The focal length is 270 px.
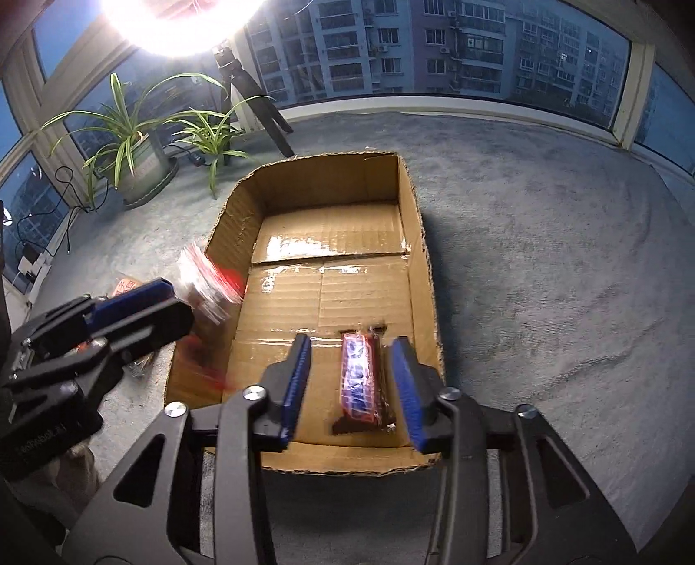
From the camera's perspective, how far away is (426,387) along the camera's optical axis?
0.081 m

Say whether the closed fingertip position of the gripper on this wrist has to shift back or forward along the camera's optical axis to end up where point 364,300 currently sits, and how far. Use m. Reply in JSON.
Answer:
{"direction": "forward", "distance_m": 0.096}

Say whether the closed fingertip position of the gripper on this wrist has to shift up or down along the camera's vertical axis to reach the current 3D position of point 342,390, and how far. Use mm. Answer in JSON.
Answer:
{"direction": "down", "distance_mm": 38}

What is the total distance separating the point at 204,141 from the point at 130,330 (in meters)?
0.349

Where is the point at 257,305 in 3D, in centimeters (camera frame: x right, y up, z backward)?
(-8.4, -2.8, -23.7)

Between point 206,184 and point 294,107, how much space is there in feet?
0.805

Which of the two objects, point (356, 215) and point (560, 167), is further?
point (560, 167)

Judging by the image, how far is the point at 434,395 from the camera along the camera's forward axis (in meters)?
0.076

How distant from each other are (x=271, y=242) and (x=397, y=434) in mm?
219

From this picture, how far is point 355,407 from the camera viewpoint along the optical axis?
15.5 cm

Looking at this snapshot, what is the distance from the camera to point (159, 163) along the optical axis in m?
0.400

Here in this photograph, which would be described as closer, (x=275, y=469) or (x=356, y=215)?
(x=275, y=469)

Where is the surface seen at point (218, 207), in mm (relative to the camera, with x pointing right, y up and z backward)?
(-184, 96, -340)

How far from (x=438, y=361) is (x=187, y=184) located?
0.484m

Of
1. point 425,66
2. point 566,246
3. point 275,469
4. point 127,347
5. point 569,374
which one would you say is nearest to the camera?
point 127,347

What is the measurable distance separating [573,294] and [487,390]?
5.46 inches

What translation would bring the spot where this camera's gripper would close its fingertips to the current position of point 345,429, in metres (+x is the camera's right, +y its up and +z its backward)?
(-0.003, -0.068, -0.031)

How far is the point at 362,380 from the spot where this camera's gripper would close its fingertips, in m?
0.045

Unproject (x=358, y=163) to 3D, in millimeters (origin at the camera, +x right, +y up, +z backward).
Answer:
(10, 113, -254)

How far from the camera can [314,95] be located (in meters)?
0.447

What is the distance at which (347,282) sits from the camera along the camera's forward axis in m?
0.237

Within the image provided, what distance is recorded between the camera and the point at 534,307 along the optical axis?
198mm

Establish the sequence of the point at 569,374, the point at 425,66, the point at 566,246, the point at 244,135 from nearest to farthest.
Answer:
1. the point at 569,374
2. the point at 566,246
3. the point at 425,66
4. the point at 244,135

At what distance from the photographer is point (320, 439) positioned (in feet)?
0.541

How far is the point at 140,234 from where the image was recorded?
0.350 m

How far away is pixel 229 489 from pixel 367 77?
1.854ft

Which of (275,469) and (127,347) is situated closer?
(127,347)
